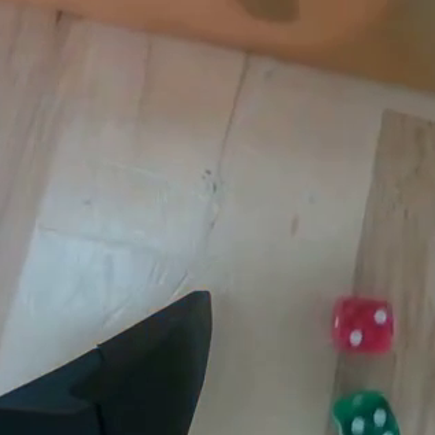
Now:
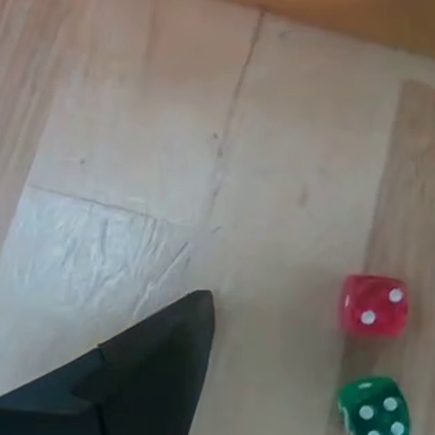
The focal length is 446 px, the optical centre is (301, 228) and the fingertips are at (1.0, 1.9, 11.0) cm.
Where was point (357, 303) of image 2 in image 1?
[345, 324]
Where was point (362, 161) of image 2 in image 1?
[347, 189]
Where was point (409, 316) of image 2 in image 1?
[395, 334]
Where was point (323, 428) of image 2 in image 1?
out of view
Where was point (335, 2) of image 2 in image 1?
[315, 44]
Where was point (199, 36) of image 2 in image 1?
[191, 79]
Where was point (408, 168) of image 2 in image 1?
[391, 194]
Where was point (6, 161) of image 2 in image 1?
[17, 204]
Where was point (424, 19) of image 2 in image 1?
[400, 57]
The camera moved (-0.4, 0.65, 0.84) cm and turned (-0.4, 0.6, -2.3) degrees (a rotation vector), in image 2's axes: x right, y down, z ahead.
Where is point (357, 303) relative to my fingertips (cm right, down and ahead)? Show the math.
In image 1: (345, 324)
Lens distortion: small
Corrected for the turn = (345, 324) rotated by (0.4, -0.6, 2.3) degrees = (336, 322)
Disparity in x = 336 - 357 = -21 px
Pixels from centre = 336 - 301 = 35 px
Depth = (focal length × move right - pixels from centre × move ahead) / disparity = (446 × (-0.4) - 35 × 0.84) / (-21) = (-178.4 - 29.4) / (-21) = -207.8 / (-21) = 9.9 cm
Right of the camera = (x - centre x) × depth / focal length = (357 - 301) × 9.9 / 446 = 1.2 cm
Down from the camera = (y - centre y) × depth / focal length = (303 - 228) × 9.9 / 446 = 1.7 cm
From the fingertips = (right, down, depth) - fingertips = (1.2, 1.7, 9.9) - (1.0, 1.9, 11.0) = (0.2, -0.2, -1.1) cm
Between the fingers? yes
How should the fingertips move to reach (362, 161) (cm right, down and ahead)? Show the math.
In image 1: (347, 189)
Lens distortion: small
Corrected for the turn = (347, 189) rotated by (0.4, -0.6, 2.3) degrees = (344, 188)
Disparity in y = 188 - 161 = 27 px
Pixels from centre = 188 - 228 = -40 px
Depth = (focal length × move down - pixels from centre × move ahead) / disparity = (446 × 0.65 - (-40) × 0.84) / 27 = (289.9 - (-33.6)) / 27 = 323.5 / 27 = 12.0 cm
Right of the camera = (x - centre x) × depth / focal length = (362 - 301) × 12.0 / 446 = 1.6 cm
Down from the camera = (y - centre y) × depth / focal length = (161 - 228) × 12.0 / 446 = -1.8 cm
From the fingertips = (right, down, depth) - fingertips = (1.6, -1.8, 12.0) - (1.0, 1.9, 11.0) = (0.6, -3.7, 1.0) cm
Between the fingers? no
